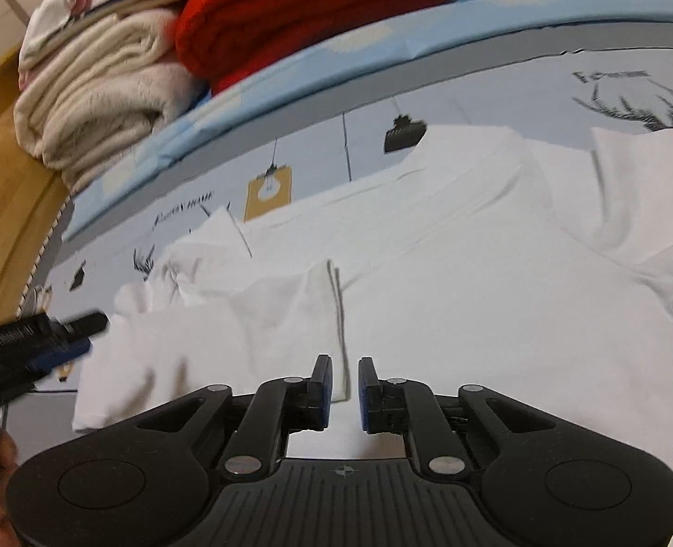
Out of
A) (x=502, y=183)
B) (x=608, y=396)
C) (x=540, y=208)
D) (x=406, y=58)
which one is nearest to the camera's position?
(x=608, y=396)

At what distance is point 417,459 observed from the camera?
2.27 inches

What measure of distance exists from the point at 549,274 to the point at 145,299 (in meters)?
0.428

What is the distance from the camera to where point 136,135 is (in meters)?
0.688

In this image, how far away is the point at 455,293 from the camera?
23.6 cm

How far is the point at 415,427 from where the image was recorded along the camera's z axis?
7.0 cm

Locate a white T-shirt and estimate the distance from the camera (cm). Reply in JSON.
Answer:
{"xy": [465, 270], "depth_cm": 24.2}

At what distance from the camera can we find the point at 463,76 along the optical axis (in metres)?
0.372

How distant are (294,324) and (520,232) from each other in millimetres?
194

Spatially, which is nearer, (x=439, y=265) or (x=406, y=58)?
(x=439, y=265)

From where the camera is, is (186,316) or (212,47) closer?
(186,316)

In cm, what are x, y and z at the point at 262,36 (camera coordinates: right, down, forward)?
(-15.4, -48.1, 57.2)

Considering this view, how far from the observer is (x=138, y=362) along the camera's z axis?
0.342m

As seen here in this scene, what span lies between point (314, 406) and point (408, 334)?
154mm

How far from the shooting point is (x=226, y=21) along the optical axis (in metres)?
0.517

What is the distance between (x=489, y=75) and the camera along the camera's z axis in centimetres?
35.3

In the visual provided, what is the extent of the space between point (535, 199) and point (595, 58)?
301 mm

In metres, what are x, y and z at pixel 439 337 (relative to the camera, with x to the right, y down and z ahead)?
(0.069, 0.043, 0.223)
